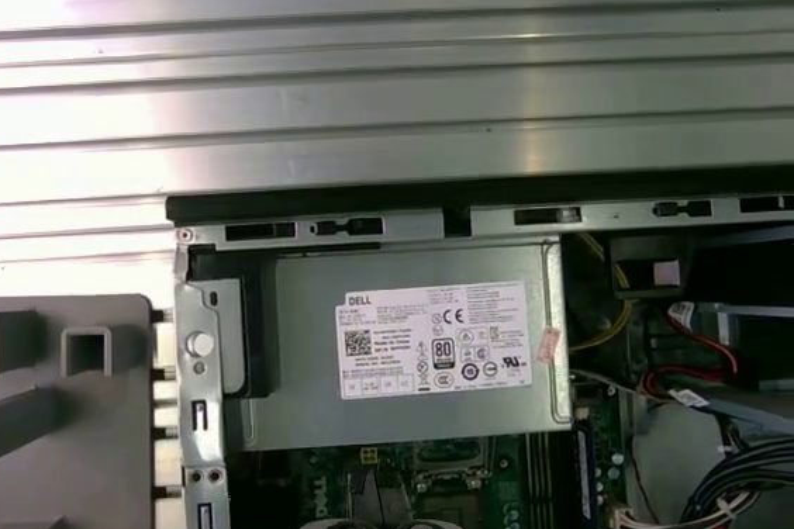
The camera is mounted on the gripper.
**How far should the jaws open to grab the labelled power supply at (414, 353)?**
83 mm

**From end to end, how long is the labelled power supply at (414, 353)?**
151 mm

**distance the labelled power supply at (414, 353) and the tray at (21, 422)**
251 mm

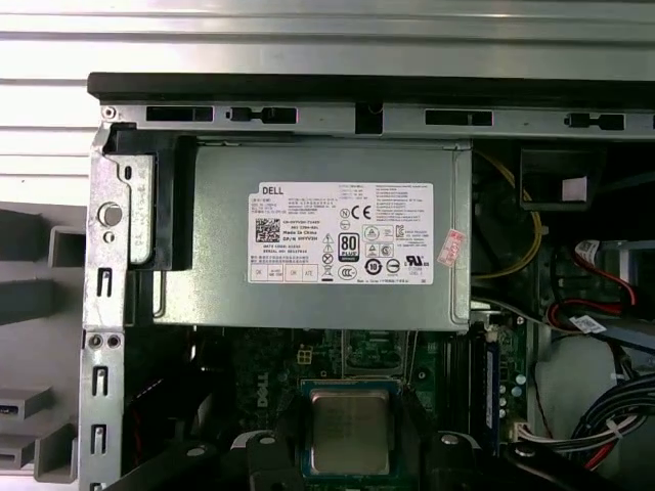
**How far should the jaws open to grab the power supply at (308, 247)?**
79 mm

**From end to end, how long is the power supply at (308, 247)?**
116 mm

